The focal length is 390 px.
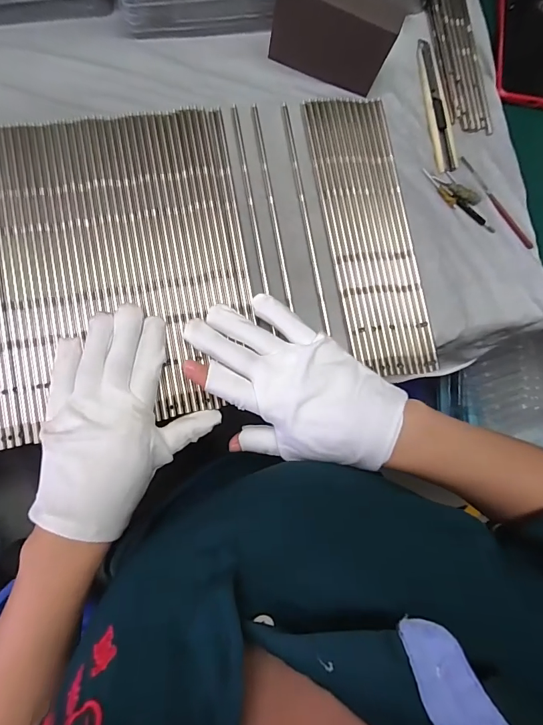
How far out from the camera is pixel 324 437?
28.1cm

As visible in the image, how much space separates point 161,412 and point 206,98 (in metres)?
0.274

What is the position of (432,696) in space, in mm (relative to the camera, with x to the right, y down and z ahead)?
(60, 124, 152)

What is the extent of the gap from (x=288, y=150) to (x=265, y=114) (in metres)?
0.038

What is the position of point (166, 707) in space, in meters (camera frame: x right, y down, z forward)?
(-0.049, 0.159, 0.186)

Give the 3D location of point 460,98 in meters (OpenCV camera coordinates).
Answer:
(0.175, -0.245, 0.352)

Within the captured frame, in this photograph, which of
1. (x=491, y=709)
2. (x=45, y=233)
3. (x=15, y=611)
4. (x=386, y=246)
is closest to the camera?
(x=491, y=709)

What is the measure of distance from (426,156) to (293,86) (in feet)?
0.452

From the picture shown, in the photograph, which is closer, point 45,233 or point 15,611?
point 15,611

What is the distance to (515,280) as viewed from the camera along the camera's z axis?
362mm

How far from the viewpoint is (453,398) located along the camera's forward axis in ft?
2.057

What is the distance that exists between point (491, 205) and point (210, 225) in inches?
10.28

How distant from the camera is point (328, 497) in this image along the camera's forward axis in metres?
0.250

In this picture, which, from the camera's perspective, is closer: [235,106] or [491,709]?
[491,709]

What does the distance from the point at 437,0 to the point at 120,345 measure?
42.1 centimetres

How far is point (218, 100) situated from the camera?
32.9 cm

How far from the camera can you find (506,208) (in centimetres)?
36.8

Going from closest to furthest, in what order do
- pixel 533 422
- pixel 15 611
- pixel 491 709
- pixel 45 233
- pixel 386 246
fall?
pixel 491 709
pixel 15 611
pixel 45 233
pixel 386 246
pixel 533 422

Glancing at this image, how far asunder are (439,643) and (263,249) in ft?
0.915

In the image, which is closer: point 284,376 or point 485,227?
point 284,376

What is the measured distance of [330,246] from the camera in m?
0.338

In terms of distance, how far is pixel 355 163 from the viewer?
1.130 ft

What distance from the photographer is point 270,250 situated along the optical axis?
0.331 meters
